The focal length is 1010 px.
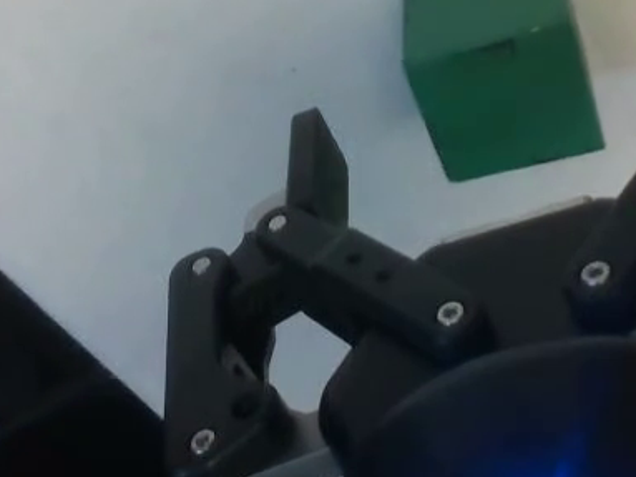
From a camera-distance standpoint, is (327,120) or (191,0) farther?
(327,120)

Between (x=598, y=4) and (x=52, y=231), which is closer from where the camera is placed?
(x=598, y=4)

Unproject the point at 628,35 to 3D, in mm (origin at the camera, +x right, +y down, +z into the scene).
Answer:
(103, -67, 334)

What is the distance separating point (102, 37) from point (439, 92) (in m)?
0.13

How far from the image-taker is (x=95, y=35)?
1.157 ft

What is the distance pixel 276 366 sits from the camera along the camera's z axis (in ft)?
1.54

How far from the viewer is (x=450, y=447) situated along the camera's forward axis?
0.386 ft

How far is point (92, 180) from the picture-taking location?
1.312ft

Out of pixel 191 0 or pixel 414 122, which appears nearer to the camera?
pixel 191 0

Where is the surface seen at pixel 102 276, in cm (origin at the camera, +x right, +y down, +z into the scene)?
(-9.3, 1.6, 43.9)

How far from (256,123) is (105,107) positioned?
0.184ft

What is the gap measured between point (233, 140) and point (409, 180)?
6.9cm

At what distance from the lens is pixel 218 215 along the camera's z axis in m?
0.41

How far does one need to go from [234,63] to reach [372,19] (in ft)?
0.17

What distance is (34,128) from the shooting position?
0.39m

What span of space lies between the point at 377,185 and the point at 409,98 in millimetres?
43

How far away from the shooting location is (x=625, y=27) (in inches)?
13.07

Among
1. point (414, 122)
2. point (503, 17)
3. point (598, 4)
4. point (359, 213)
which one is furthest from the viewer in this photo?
point (359, 213)

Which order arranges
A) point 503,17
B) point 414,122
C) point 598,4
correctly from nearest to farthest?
point 503,17
point 598,4
point 414,122

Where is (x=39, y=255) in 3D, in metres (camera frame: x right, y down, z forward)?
(-0.119, 0.007, 0.433)

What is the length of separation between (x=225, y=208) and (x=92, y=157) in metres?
0.06

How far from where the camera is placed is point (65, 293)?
44.8 cm

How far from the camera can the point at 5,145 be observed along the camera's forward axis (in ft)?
1.28
